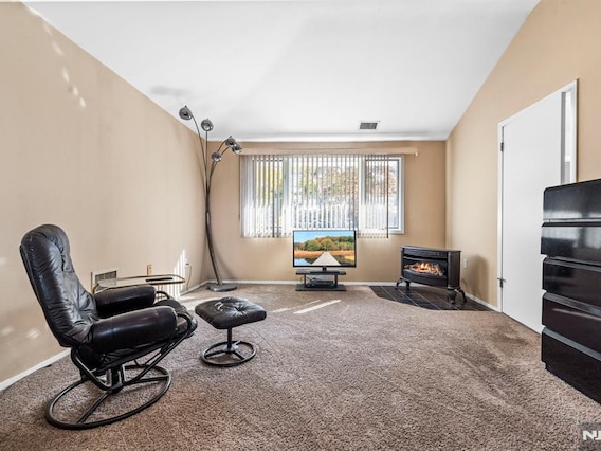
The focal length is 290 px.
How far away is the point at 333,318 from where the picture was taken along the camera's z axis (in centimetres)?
307

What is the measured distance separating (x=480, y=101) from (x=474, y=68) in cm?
47

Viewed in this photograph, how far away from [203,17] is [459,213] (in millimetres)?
3945

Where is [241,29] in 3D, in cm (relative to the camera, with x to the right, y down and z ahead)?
(-54, -183, 268)

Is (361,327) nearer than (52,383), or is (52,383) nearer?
(52,383)

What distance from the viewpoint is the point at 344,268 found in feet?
15.2

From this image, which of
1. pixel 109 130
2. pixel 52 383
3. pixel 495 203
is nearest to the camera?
pixel 52 383

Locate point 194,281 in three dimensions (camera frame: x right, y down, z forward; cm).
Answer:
(-162, 85, 442)

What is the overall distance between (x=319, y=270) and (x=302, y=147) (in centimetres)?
203

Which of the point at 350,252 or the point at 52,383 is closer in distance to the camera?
the point at 52,383

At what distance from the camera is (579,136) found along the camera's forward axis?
2.17 metres

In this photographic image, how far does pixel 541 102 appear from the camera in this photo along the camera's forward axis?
256cm

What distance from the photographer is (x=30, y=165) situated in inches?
78.0

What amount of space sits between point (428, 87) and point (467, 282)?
104 inches

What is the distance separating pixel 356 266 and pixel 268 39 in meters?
3.26

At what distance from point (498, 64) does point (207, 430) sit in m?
4.30

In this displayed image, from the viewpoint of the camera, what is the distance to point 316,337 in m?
2.55

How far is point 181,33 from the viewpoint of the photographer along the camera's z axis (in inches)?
104

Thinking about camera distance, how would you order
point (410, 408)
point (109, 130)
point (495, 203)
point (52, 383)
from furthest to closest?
point (495, 203)
point (109, 130)
point (52, 383)
point (410, 408)

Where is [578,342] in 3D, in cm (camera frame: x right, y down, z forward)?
(166, 70, 166)

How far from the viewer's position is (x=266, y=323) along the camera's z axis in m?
2.90

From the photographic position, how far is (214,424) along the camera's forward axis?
4.74 ft

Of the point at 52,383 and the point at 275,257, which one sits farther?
the point at 275,257
